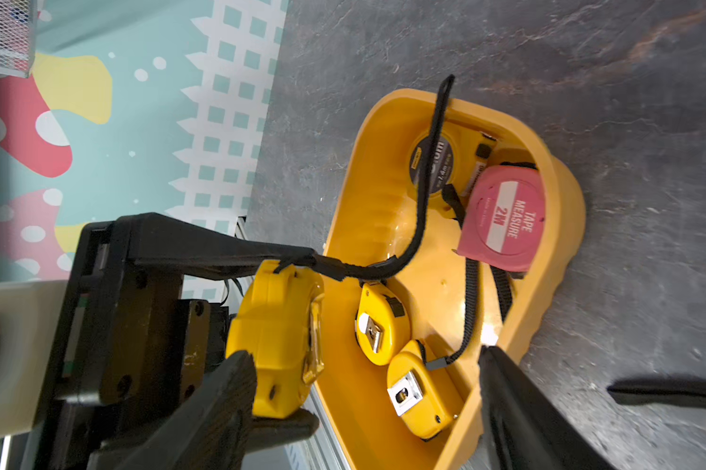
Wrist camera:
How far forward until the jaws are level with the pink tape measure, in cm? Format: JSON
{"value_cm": 10.5}
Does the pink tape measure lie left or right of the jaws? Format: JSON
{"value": "right"}
